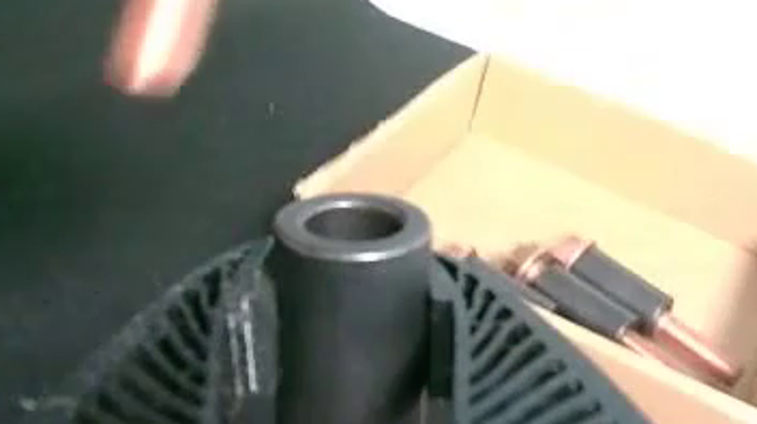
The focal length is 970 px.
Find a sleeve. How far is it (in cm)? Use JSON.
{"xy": [346, 367], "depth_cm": 12.1}
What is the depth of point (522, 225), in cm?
37.7
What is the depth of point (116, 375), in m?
0.10
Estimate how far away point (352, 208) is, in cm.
13.3
